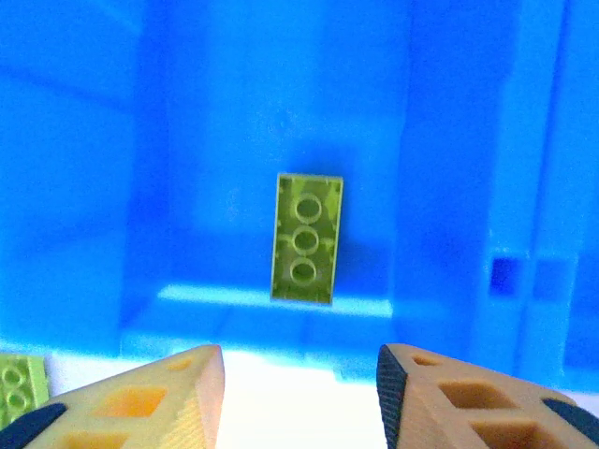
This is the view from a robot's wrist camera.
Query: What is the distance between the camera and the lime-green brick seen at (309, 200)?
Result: 17.9 cm.
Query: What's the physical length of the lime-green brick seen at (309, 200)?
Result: 6.3 cm.
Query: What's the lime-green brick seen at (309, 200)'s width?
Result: 3.1 cm.
